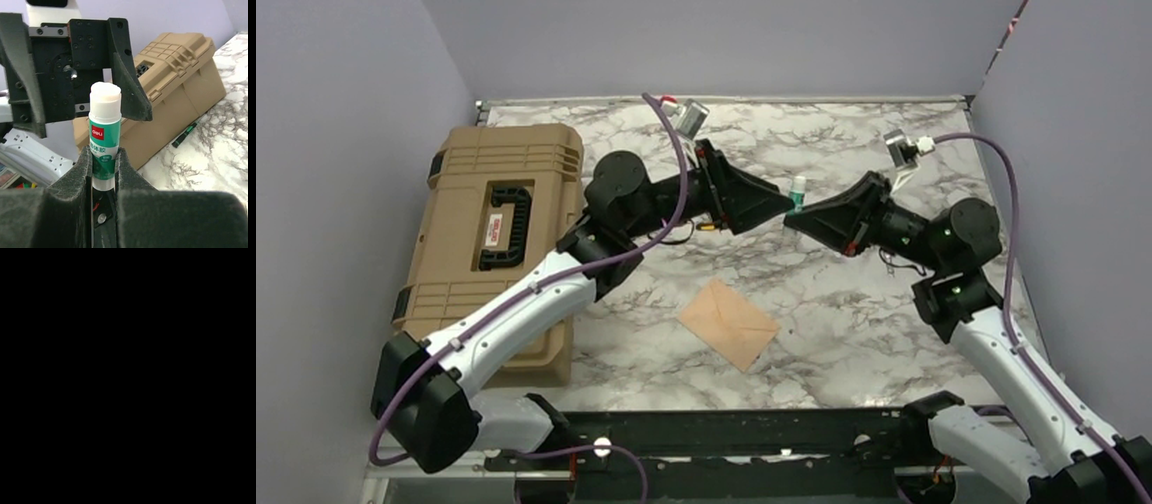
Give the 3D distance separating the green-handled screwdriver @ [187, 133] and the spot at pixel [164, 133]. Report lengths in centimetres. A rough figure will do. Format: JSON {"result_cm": 7}
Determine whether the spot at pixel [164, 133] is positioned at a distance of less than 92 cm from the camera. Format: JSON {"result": true}
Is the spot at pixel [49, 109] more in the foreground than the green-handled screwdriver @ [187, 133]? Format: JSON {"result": true}
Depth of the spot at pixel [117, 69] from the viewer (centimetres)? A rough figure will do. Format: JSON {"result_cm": 19}
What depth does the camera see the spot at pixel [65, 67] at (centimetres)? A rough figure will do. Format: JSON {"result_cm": 21}
